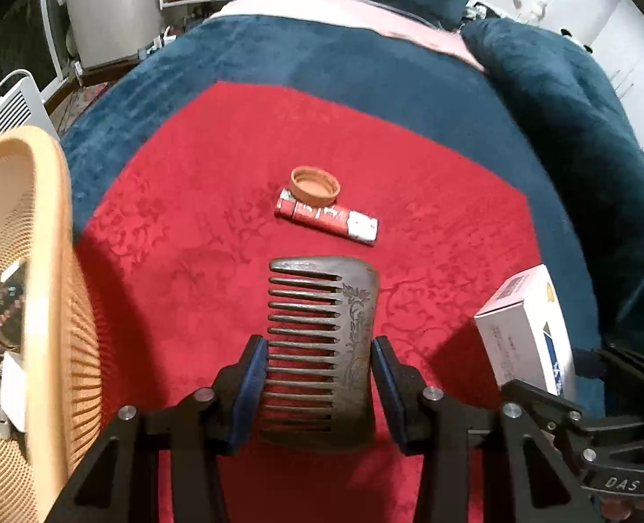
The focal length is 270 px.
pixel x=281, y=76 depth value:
12 in
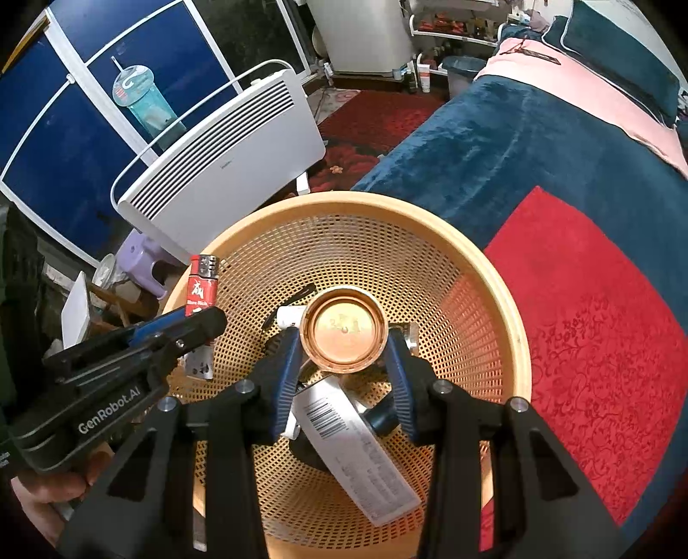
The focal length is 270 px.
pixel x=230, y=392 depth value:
3 in
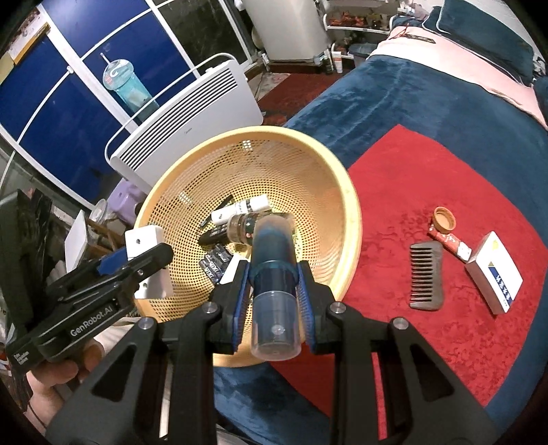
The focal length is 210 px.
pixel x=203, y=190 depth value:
12 in
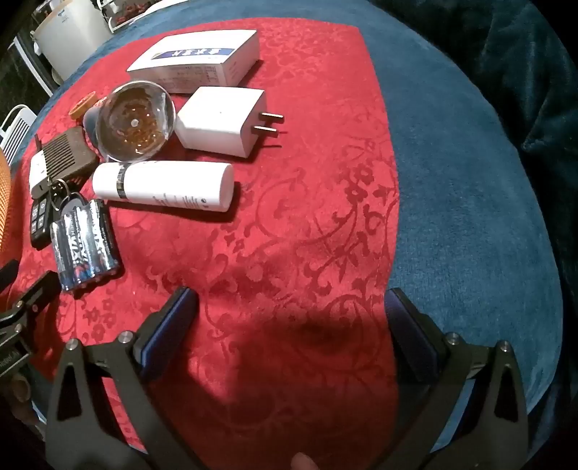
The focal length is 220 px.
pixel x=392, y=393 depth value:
3 in
